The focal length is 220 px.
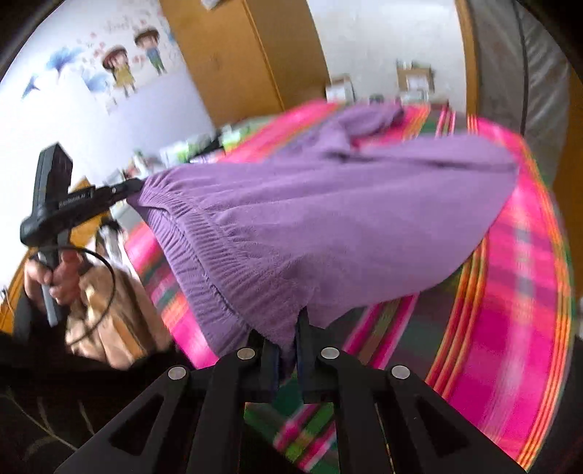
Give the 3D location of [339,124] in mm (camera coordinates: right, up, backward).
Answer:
(92, 236, -367)

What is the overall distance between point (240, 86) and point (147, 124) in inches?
29.41

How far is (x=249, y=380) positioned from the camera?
2.81 inches

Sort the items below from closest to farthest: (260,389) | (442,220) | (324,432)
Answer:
(260,389) < (324,432) < (442,220)

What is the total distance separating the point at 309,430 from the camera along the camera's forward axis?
13.3 cm

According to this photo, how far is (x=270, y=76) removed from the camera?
0.94 metres

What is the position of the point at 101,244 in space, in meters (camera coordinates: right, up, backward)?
(-0.999, 0.032, -0.878)

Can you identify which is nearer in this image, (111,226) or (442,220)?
(442,220)

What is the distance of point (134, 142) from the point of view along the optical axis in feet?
3.91

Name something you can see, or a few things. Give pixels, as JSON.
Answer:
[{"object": "sweater", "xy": [364, 175]}]

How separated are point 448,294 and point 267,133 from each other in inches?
22.27

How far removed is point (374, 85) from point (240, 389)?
1.63 meters

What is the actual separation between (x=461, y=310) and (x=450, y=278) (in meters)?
0.04

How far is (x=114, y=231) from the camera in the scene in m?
1.04

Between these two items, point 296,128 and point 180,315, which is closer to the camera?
point 180,315

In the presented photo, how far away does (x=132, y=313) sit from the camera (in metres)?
0.58

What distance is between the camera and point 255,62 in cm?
89.6

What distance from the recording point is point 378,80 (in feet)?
3.46
